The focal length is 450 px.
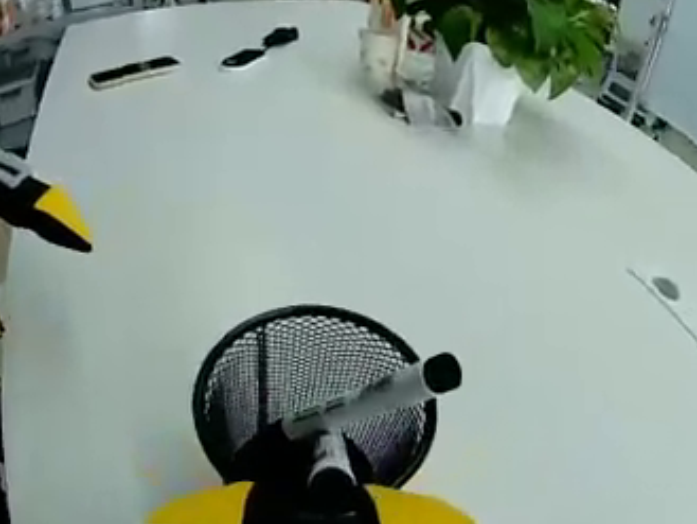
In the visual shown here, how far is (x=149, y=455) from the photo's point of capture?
0.214 metres

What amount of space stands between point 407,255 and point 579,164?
414 millimetres

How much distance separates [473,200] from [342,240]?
172 millimetres

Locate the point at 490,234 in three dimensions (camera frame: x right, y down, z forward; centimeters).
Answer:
(14.0, -2.8, 42.4)

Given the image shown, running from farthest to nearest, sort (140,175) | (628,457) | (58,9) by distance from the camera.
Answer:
(58,9) → (140,175) → (628,457)

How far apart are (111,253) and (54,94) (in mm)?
510

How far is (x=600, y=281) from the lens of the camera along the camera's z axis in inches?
15.62

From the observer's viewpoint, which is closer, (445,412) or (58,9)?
(445,412)

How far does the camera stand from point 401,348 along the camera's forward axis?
0.577ft

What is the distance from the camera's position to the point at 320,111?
1.982ft

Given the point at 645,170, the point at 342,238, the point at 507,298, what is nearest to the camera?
the point at 507,298

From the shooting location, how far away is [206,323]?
0.965 feet

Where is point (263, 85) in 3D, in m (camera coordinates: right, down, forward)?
(-0.129, -0.283, 0.667)

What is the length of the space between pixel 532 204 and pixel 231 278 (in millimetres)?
350

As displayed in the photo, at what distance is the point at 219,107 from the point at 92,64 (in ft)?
1.388

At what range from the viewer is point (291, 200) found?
1.379 feet

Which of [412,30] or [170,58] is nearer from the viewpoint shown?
[412,30]

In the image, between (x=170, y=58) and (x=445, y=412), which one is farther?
(x=170, y=58)

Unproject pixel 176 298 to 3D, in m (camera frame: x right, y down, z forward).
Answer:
(-0.124, 0.026, 0.307)

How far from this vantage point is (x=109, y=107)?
0.569 metres

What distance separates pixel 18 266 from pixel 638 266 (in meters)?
0.626

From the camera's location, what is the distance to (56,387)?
23.2 centimetres

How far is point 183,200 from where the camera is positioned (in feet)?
1.316
